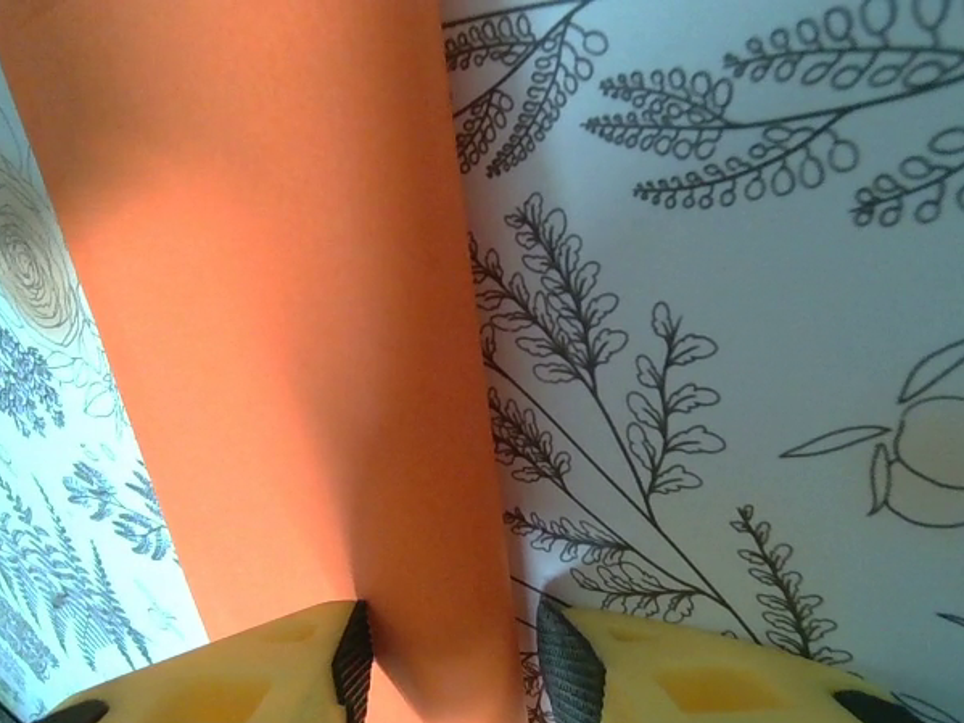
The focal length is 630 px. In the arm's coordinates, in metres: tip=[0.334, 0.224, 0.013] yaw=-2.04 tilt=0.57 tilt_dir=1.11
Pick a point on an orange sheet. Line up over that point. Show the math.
Orange sheet: at (279, 234)
Where the gripper would land: (468, 625)
Offset right in the image ≈ -0.018 m
Offset up in the image ≈ 0.058 m
Image right, in the arm's axes = (cos(yaw), sin(yaw)) = (cos(-2.04), sin(-2.04)) = (-0.452, -0.892)
Image up, in the arm's axes = (-sin(yaw), cos(yaw)) = (0.892, -0.452)
Move = offset right * image right + offset up * image up = -0.018 * (-0.452, -0.892) + 0.058 * (0.892, -0.452) = (0.060, -0.010) m
New position = tip + move = (0.334, 0.224) + (0.060, -0.010) = (0.394, 0.214) m
Distance to move = sqrt(0.060^2 + (-0.010)^2) = 0.061 m
Lined up before moving (within 0.02 m)? 0.061 >= 0.02, so no
